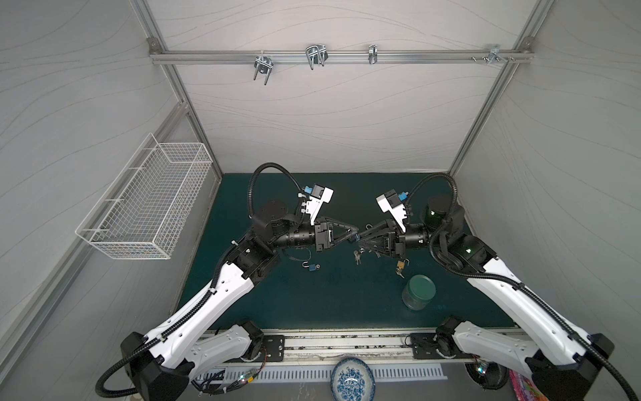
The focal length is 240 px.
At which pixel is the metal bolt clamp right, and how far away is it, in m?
(494, 54), 0.784 m
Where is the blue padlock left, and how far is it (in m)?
(312, 267), 0.917 m
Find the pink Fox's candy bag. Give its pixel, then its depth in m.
(524, 390), 0.674 m
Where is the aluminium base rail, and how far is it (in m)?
(355, 345), 0.771 m
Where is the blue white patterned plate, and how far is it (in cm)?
(352, 379), 69.5 cm
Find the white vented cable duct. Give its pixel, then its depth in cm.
(261, 373), 71.3 cm
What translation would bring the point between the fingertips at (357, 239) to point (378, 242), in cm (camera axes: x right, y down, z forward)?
5.4, 1.0, 1.3
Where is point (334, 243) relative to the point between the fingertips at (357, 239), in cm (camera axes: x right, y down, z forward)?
-5.5, 0.2, -3.6
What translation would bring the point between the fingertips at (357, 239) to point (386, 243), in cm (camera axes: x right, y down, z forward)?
6.4, 0.3, -2.9
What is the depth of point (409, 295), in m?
0.77
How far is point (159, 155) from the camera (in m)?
0.78
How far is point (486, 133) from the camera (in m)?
1.03
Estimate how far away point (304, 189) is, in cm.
55.4
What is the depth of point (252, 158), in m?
1.18
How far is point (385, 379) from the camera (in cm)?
71.3
